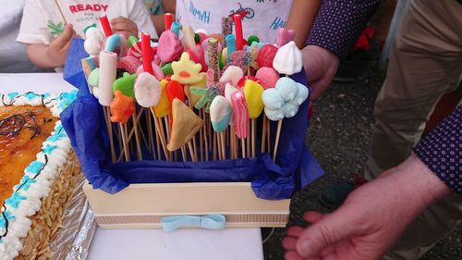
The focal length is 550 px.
the candy arrangement seen at (192, 92) camera range = 734 millimeters
depth reading for the candy on stick seen at (283, 103) = 716 millimeters
depth reading for the blue ribbon bow seen at (194, 222) = 850 millimeters
the wooden box seen at (185, 203) depth (from camera) = 826 millimeters
